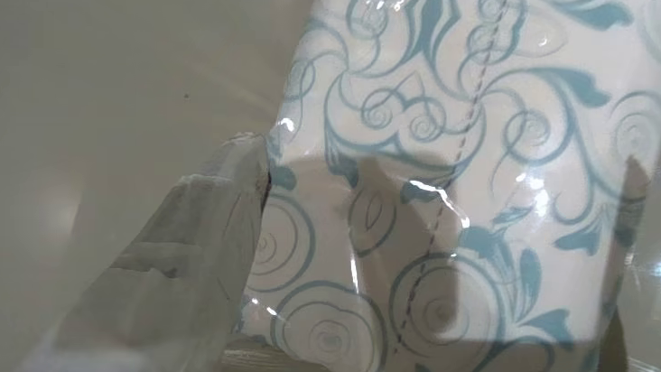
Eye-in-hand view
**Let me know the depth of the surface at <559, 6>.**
It's roughly 5.4 inches from the lens.

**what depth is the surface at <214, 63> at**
It's 8.1 inches away.

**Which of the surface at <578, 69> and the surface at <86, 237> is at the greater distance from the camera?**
I think the surface at <86, 237>.

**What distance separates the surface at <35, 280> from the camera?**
8.5 inches.

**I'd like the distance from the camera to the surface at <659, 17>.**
5.1 inches, roughly.

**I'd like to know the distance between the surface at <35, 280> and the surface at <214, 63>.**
approx 3.8 inches

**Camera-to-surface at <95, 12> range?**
Looks like 8.7 inches.

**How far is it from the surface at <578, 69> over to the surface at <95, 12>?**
Estimated: 6.7 inches.

